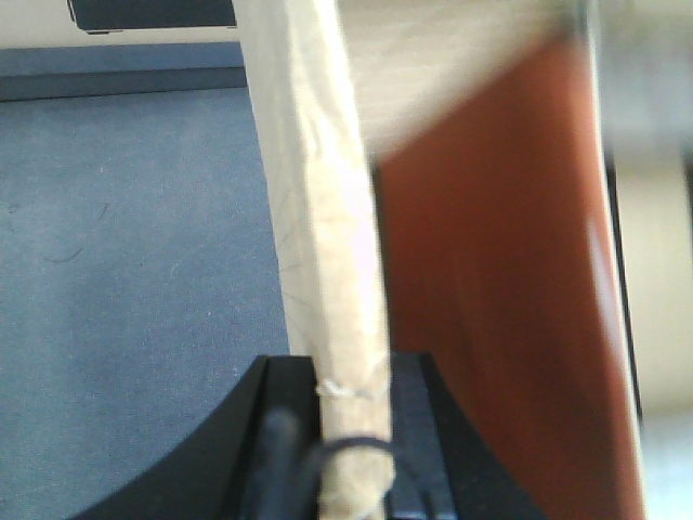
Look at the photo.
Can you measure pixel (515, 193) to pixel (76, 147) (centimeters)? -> 61.3 cm
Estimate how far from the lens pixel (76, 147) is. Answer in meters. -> 0.639 m
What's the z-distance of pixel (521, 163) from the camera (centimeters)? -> 14.2 cm
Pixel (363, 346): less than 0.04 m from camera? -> No
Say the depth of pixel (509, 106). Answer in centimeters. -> 14.5 cm
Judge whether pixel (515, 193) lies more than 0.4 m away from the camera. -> No
